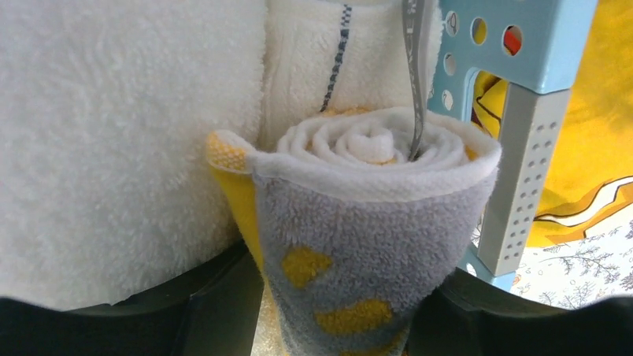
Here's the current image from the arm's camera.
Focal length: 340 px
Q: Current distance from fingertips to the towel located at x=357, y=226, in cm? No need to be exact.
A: Close to 8 centimetres.
